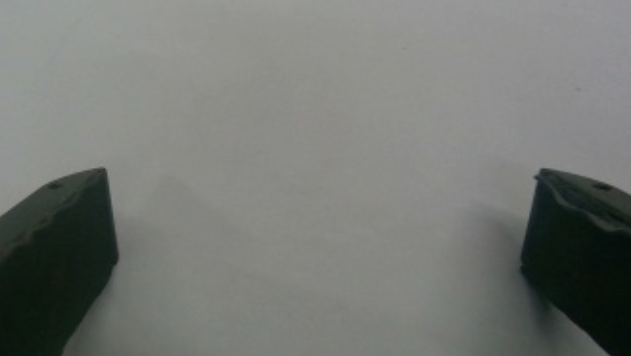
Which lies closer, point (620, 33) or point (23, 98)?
point (23, 98)

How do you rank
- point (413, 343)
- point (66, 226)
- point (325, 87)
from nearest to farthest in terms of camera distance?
point (66, 226), point (413, 343), point (325, 87)

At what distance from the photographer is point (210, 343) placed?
0.288ft

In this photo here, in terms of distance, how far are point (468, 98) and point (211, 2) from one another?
0.268ft

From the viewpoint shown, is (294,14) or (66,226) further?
(294,14)

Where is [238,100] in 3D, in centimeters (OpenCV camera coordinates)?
(-2.1, -2.1, 11.2)

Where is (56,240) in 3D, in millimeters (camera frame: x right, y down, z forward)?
(-41, 10, 63)

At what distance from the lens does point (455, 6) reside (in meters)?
0.133

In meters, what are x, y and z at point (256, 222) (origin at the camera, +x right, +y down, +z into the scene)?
(-0.014, 0.011, 0.099)

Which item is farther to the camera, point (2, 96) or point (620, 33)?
point (620, 33)

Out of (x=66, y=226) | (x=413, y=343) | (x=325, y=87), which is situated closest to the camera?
(x=66, y=226)

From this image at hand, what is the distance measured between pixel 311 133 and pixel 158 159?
0.040m

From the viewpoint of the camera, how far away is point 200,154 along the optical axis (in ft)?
0.345

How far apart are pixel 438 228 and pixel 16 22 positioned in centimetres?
13.4

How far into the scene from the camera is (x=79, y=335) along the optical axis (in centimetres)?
8.5

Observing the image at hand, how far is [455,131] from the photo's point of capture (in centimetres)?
11.4

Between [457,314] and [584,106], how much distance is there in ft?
0.231

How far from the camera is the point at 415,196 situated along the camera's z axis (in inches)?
4.14

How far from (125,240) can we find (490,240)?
0.085 meters

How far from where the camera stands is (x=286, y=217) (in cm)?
10.0

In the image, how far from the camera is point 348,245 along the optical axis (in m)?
0.099

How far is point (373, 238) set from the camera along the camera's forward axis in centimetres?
10.0

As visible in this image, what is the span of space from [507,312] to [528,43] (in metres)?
0.081
